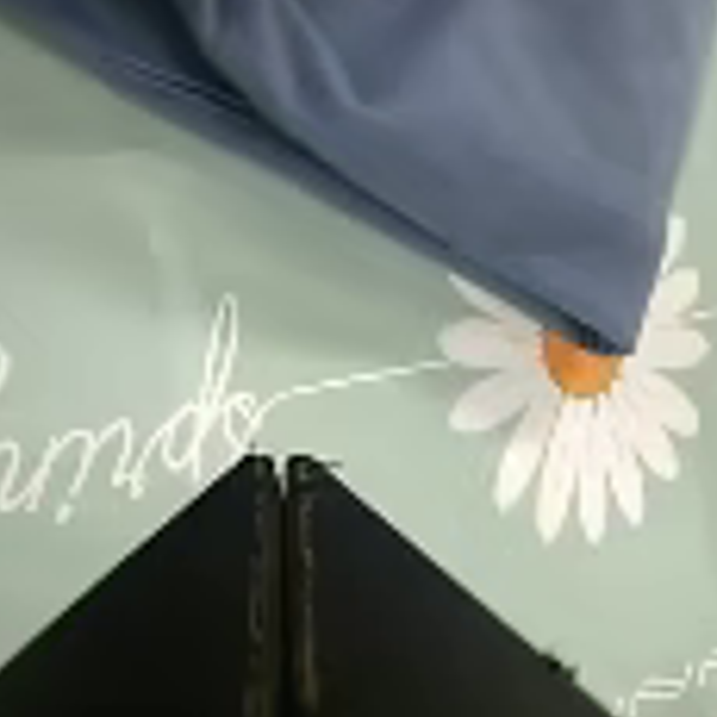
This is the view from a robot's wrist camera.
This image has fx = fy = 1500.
* **depth of the point at x=121, y=352:** 348 mm.
* **proximity winner the point at x=28, y=339 vs the point at x=589, y=227:** The point at x=28, y=339.
* **straight-line distance the point at x=208, y=321 to the point at x=28, y=339:** 50 mm.
* **lens-to-point at x=102, y=395 distance:** 345 mm.
* **camera-to-point at x=208, y=321 distance:** 365 mm.
